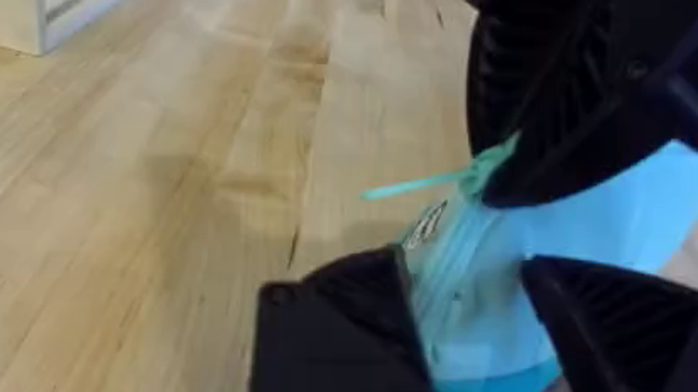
How far away from the viewer does the point at [132, 81] sit? (Unit: metres)
=> approximately 0.392 m
How far from the camera would you say the point at [39, 266] is? (Unit: metres)
=> approximately 0.254 m
By what amount is the point at [381, 19] deeper than the point at [653, 114]? (Unit: metres)
=> approximately 0.442 m
What distance is there between the point at [103, 29] and the point at [418, 92]? (Unit: metres)
=> approximately 0.238 m
How far is the point at [132, 81] located from the point at [381, 19]? (Unit: metres)
=> approximately 0.281 m
Judge whether the point at [389, 73] lies more than 0.3 m away from the camera. Return a boolean.
=> true
